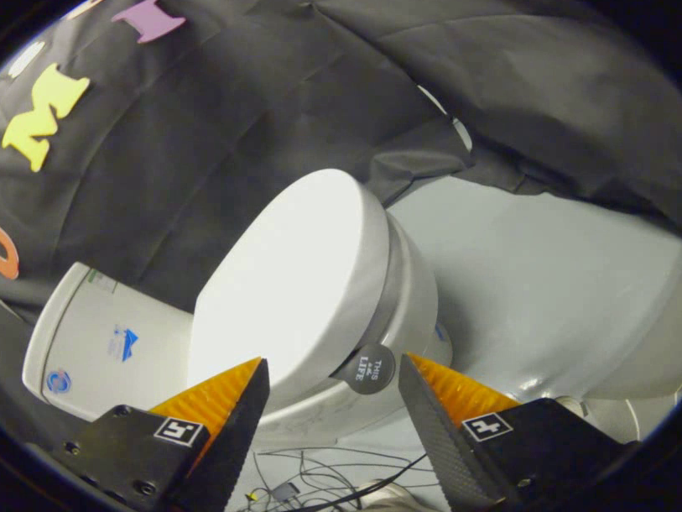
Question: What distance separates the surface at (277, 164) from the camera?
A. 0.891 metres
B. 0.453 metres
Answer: A

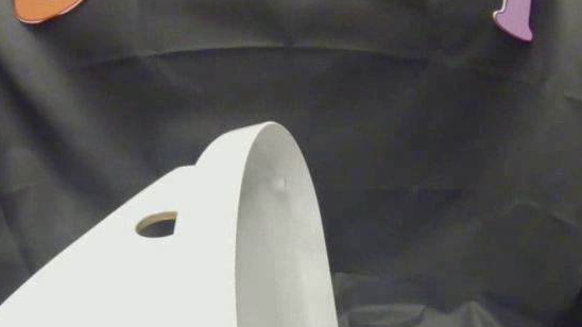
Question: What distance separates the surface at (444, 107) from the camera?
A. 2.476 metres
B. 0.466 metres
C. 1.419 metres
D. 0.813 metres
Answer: D

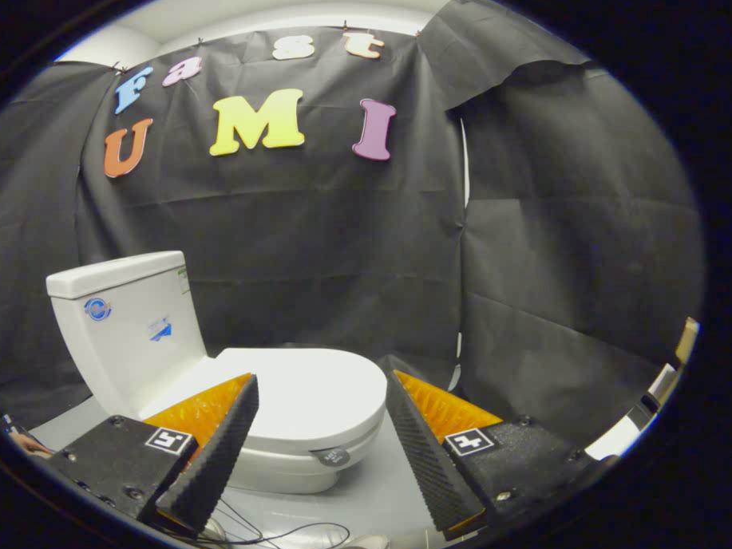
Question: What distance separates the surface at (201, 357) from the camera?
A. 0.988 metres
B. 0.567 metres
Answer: B

